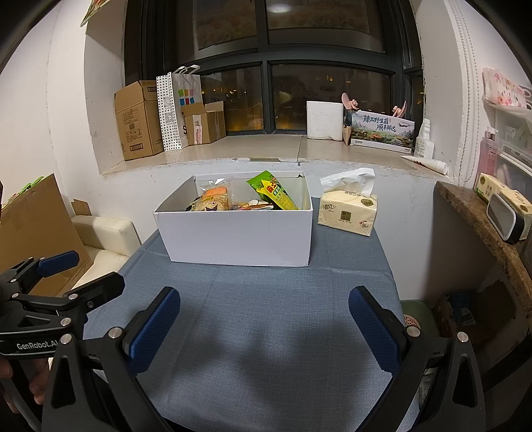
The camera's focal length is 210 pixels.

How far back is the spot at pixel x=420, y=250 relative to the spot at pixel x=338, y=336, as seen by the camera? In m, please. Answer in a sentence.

Measured from the camera, the spot at pixel x=420, y=250 sits behind the spot at pixel x=338, y=336 by 0.362 m.

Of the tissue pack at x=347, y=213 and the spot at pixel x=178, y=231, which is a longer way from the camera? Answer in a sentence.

For the tissue pack at x=347, y=213 versus the spot at pixel x=178, y=231, the deeper object is the tissue pack at x=347, y=213.

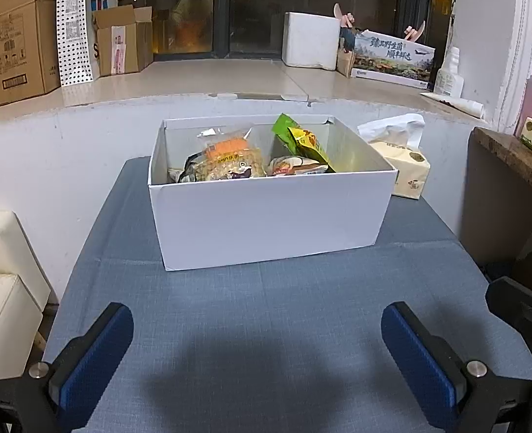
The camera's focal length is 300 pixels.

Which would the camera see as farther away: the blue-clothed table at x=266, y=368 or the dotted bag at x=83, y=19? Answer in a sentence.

Of the blue-clothed table at x=266, y=368 and the dotted bag at x=83, y=19, the one with the larger depth is the dotted bag.

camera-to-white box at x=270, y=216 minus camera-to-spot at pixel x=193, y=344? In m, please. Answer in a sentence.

The difference in camera distance, the white box at x=270, y=216 minus the spot at pixel x=193, y=344, is 0.056 m.

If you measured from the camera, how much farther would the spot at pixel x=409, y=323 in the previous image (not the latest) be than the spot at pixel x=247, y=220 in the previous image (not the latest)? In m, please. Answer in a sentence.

The spot at pixel x=409, y=323 in the previous image (not the latest) sits deeper in the scene than the spot at pixel x=247, y=220 in the previous image (not the latest), by 0.408 m.

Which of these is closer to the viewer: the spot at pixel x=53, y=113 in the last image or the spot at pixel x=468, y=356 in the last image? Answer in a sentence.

Of the spot at pixel x=53, y=113 in the last image and the spot at pixel x=468, y=356 in the last image, the one in front from the camera's view is the spot at pixel x=468, y=356 in the last image.

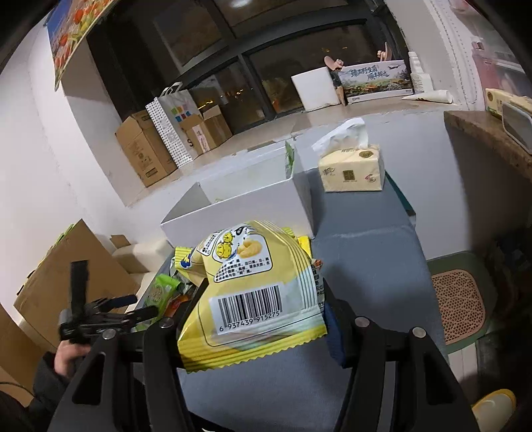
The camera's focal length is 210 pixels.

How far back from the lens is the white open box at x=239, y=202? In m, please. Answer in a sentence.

The depth of the white open box at x=239, y=202 is 0.324 m.

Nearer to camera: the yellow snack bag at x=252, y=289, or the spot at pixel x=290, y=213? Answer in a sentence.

Of the yellow snack bag at x=252, y=289 and the spot at pixel x=290, y=213, the shallower in depth is the yellow snack bag at x=252, y=289.

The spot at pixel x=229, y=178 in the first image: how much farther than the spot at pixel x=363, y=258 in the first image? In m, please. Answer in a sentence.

The depth of the spot at pixel x=229, y=178 in the first image exceeds that of the spot at pixel x=363, y=258 in the first image by 0.124 m.

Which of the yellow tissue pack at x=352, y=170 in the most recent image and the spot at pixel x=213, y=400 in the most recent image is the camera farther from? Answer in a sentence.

Between the yellow tissue pack at x=352, y=170 in the most recent image and the spot at pixel x=213, y=400 in the most recent image, the more distant from the lens is the yellow tissue pack at x=352, y=170 in the most recent image.

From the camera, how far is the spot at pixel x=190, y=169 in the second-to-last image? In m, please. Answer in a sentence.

The depth of the spot at pixel x=190, y=169 in the second-to-last image is 0.377 m.

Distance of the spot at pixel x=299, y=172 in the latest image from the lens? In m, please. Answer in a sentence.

The picture puts the spot at pixel x=299, y=172 in the latest image at a depth of 0.374 m.

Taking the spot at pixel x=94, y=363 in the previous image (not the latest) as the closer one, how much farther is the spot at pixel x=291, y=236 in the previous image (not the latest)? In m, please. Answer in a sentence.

The front-to-back separation from the spot at pixel x=94, y=363 in the previous image (not the latest) back to the spot at pixel x=291, y=236 in the previous image (not the latest) is 0.287 m.

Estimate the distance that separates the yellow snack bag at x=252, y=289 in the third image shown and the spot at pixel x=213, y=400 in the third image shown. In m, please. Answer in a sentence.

In the real scene, the yellow snack bag at x=252, y=289 in the third image shown and the spot at pixel x=213, y=400 in the third image shown are separated by 0.224 m, point to point.

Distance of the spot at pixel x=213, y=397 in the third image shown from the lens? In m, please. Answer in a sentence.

The spot at pixel x=213, y=397 in the third image shown sits 0.190 m from the camera.

